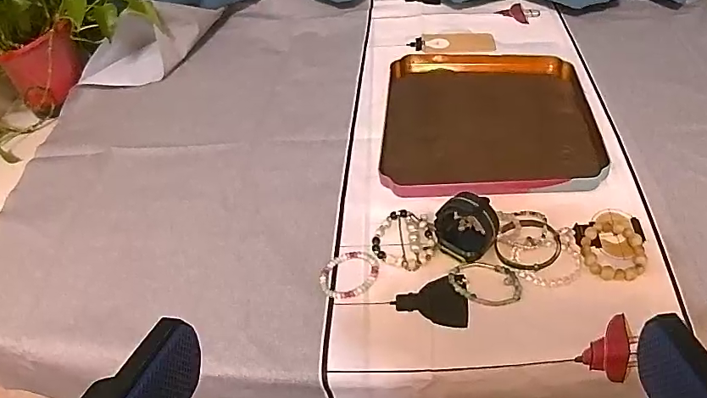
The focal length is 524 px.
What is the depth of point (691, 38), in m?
0.789
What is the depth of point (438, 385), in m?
0.416
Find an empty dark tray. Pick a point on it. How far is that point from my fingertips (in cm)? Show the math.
Where the fingertips would meet: at (415, 305), depth ≈ 13.1 cm
Empty dark tray: at (490, 122), depth ≈ 64.4 cm
Forward = object depth − fingertip depth = 64.4 − 13.1 = 51.3 cm
Right of the fingertips ≈ 9.2 cm
Down from the fingertips ≈ -9.2 cm
Distance = √(forward² + right² + down²) = √(51.3² + 9.2² + (-9.2)²) = 52.9 cm
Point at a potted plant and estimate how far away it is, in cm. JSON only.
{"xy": [28, 33], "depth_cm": 63.7}
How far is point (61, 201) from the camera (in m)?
0.579
